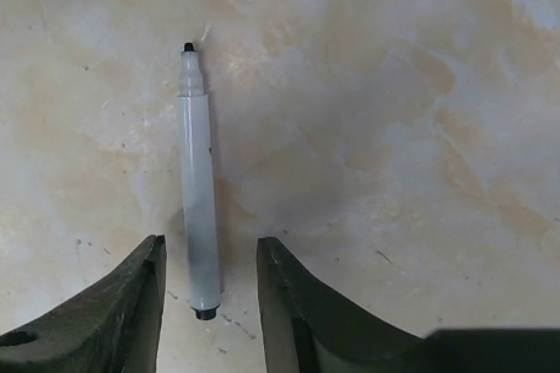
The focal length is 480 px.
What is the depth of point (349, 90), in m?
0.136
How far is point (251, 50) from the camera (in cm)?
13.7
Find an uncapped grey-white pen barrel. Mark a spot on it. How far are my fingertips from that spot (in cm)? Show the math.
Where the fingertips would meet: pixel (213, 244), depth ~ 14.9 cm
Uncapped grey-white pen barrel: pixel (197, 203), depth ~ 14.8 cm
Forward = object depth - fingertip depth = 14.8 - 14.9 = -0.1 cm
Right of the fingertips ~ -0.5 cm
Down from the fingertips ~ -1.3 cm
Distance = sqrt(forward**2 + right**2 + down**2) = sqrt((-0.1)**2 + (-0.5)**2 + (-1.3)**2) = 1.4 cm
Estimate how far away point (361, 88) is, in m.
0.135
